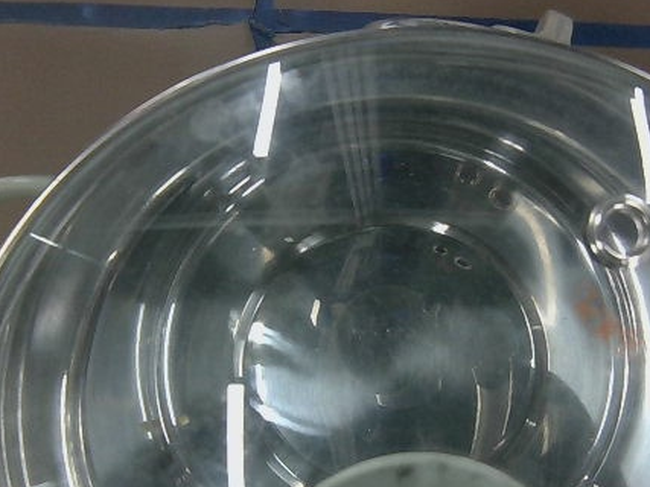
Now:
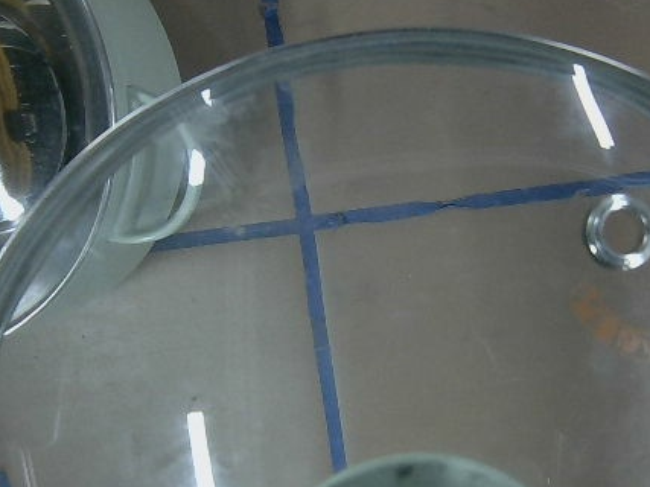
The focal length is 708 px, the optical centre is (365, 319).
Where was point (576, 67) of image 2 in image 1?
moved
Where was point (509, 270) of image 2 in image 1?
out of view
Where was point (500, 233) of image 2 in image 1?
out of view
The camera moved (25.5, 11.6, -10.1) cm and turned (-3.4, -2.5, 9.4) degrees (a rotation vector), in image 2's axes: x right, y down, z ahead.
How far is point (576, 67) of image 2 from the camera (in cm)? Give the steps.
Same point in image 1: it moved, so can't triangulate
Depth by eye: about 17.9 cm
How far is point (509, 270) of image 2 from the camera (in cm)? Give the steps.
Same point in image 1: out of view, so can't triangulate
Depth by eye: about 46.2 cm
